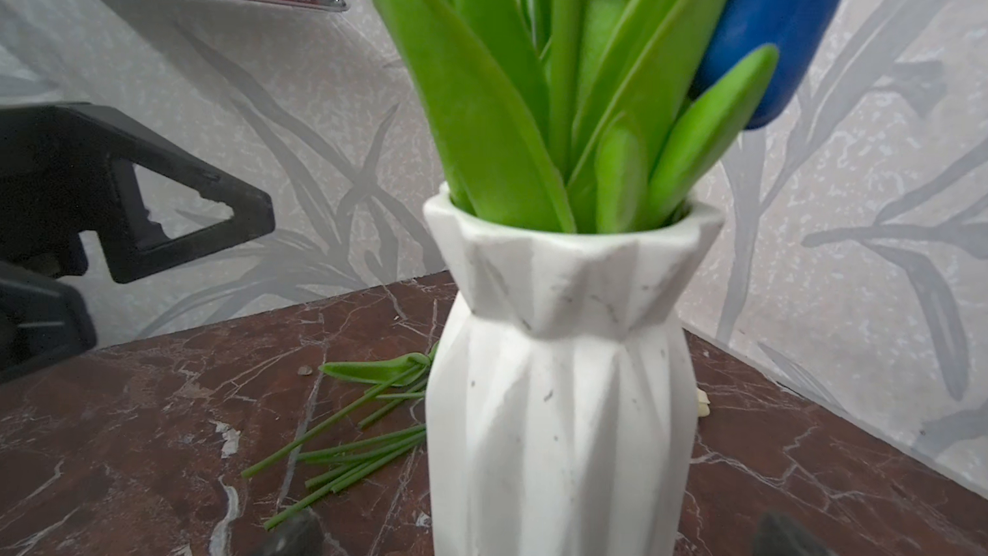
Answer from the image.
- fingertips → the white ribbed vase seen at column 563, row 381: 3 centimeters
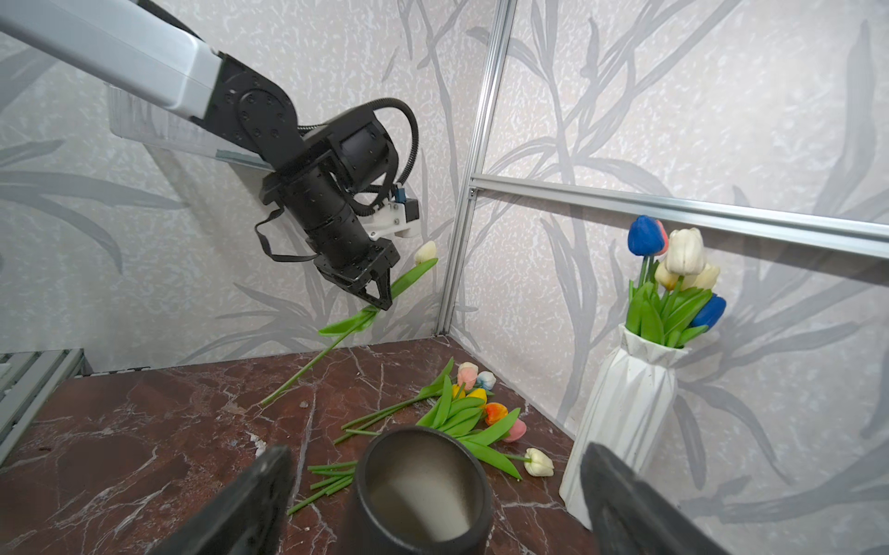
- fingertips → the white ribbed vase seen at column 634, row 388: 35 centimeters
